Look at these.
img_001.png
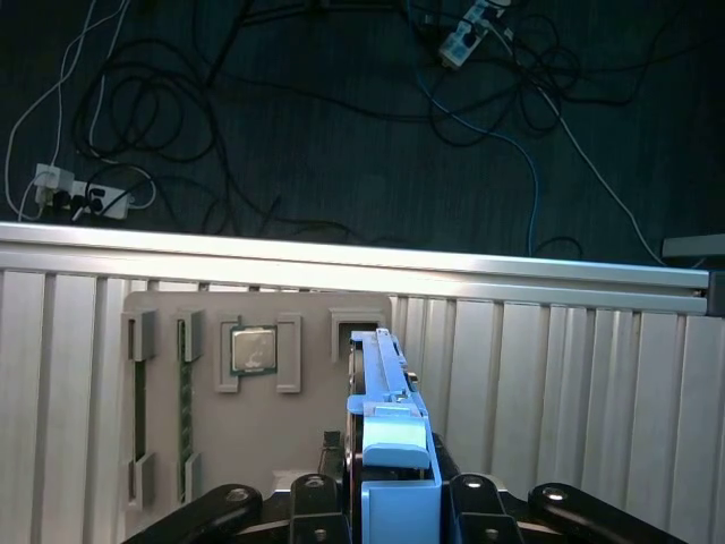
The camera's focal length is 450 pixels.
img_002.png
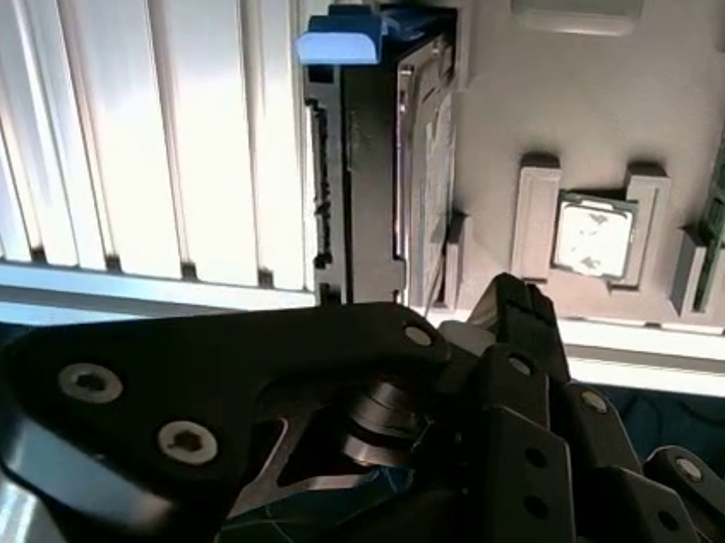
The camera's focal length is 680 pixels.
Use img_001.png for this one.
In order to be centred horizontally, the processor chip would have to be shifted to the right.
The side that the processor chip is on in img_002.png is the right.
